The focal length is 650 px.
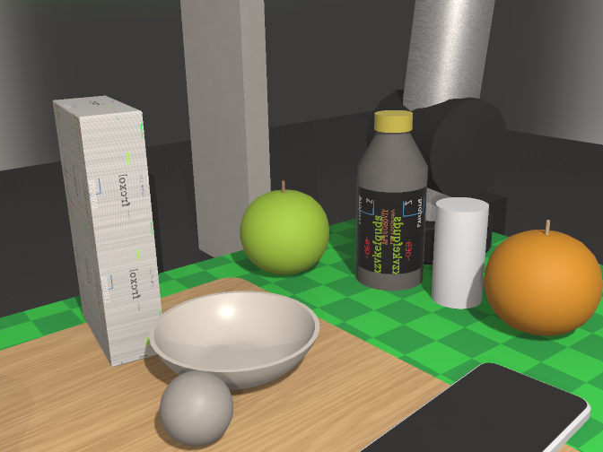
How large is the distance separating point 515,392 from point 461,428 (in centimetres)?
5.1

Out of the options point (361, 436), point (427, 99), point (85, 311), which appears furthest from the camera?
point (427, 99)

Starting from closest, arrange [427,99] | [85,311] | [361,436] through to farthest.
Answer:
[361,436] < [85,311] < [427,99]

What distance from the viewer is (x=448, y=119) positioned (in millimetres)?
547

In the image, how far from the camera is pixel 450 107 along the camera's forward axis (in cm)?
55.2

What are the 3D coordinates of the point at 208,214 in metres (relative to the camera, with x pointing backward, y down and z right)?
(-2.773, -0.048, -0.400)

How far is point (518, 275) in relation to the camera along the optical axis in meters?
0.44

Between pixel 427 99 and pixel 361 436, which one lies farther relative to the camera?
pixel 427 99

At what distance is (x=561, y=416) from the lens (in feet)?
1.18

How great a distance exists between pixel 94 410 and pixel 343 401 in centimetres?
14.9

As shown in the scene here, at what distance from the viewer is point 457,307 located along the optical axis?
0.51 m

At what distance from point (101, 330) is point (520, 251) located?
289 millimetres

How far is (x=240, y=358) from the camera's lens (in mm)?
430

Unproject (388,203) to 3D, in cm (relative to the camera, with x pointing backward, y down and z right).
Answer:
(-51.5, -1.8, 6.8)

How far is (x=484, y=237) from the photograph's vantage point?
0.49m

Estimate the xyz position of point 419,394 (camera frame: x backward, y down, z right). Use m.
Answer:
(-0.396, 0.102, 0.071)

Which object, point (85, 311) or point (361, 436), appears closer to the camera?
point (361, 436)

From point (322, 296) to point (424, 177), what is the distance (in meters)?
0.13

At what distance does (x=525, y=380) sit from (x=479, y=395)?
35 millimetres

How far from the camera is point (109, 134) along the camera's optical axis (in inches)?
15.15

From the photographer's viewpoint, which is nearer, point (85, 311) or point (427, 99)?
point (85, 311)

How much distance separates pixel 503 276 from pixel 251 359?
0.588ft

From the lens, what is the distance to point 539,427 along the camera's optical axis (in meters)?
0.35
